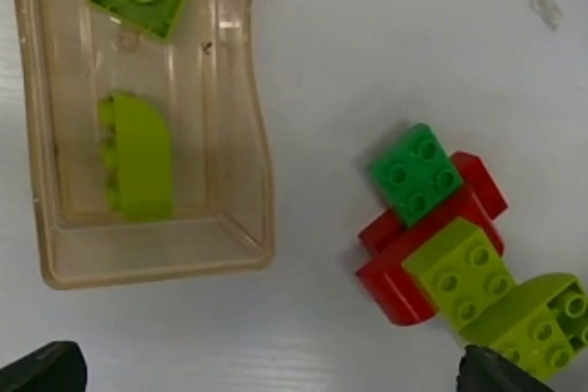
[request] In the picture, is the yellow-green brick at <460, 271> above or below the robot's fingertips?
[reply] above
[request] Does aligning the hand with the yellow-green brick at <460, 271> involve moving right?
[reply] yes
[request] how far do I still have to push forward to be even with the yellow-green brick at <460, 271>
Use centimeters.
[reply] about 10.0 centimeters
